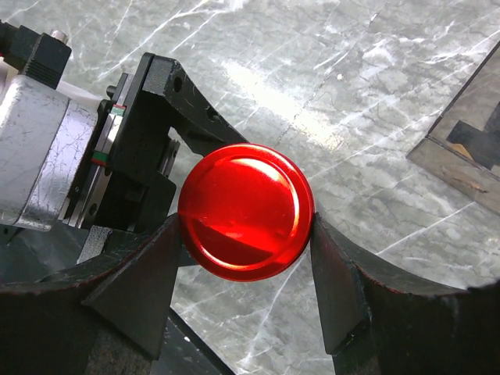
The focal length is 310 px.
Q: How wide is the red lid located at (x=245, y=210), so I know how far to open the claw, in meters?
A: 0.062 meters.
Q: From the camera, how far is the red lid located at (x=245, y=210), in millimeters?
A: 138 millimeters.
